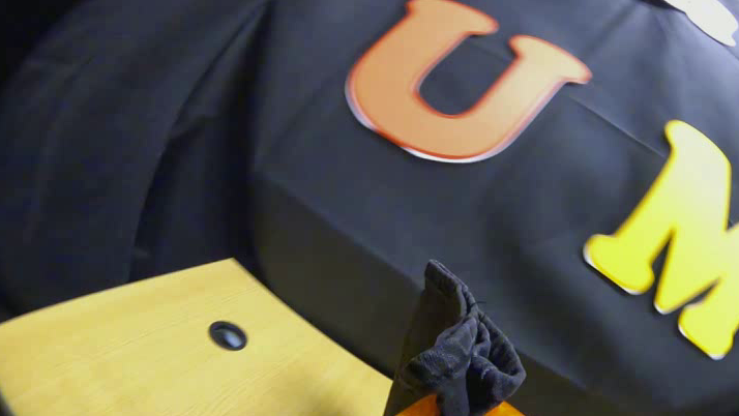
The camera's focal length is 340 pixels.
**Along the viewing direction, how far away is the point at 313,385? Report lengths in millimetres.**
363 mm

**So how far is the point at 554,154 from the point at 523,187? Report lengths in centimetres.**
6.3 cm

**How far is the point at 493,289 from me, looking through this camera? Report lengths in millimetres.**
376 mm

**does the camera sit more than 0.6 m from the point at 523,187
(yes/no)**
no

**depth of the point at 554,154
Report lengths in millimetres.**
356 mm

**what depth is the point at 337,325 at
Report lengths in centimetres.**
45.9 cm

